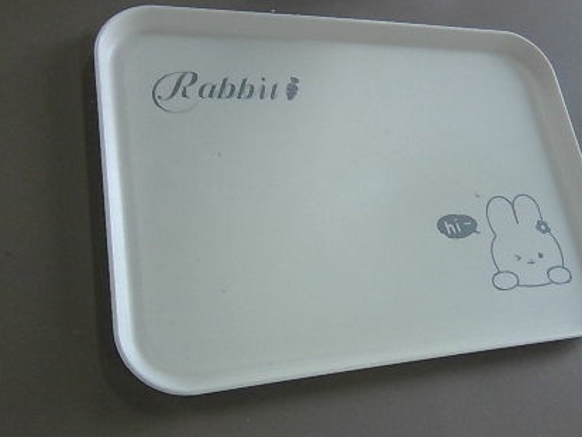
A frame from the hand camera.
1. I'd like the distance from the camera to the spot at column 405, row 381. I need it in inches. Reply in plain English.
The camera is separated from the spot at column 405, row 381 by 13.8 in.
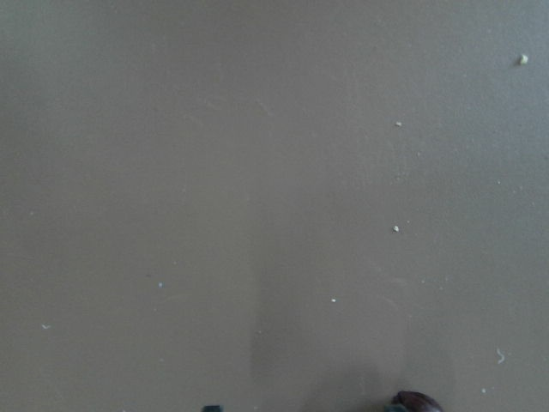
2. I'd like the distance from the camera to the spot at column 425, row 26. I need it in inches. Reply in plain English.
The camera is separated from the spot at column 425, row 26 by 7.1 in.
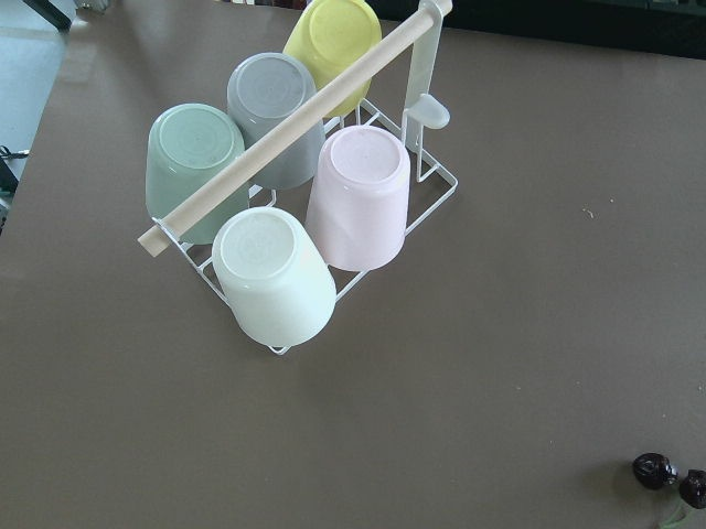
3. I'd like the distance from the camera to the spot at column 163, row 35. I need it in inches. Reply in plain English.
The camera is separated from the spot at column 163, row 35 by 20.9 in.
